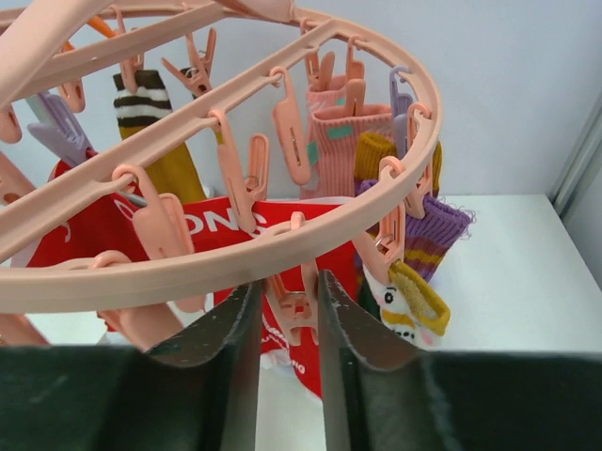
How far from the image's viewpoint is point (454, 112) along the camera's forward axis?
1.645 feet

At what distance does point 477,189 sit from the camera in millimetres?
589

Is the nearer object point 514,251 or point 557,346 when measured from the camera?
point 557,346

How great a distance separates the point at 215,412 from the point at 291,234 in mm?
68

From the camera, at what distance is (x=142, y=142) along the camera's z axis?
146 millimetres

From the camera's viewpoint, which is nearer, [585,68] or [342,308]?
[342,308]

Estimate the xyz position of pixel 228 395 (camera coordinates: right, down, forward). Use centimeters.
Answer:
(-1.3, 2.9, 6.5)

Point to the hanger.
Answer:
(57,282)

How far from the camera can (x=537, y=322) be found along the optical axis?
17.30 inches

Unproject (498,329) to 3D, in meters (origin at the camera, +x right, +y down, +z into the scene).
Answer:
(0.237, 0.121, 0.439)

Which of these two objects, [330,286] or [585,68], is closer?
[330,286]

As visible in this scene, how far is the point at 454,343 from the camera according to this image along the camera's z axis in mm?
432

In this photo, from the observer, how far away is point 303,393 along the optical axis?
1.340 feet

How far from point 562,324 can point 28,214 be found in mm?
524

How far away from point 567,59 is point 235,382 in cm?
55.2

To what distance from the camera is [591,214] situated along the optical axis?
0.518 metres

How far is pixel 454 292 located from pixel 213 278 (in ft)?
1.432

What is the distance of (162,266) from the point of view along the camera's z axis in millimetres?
106
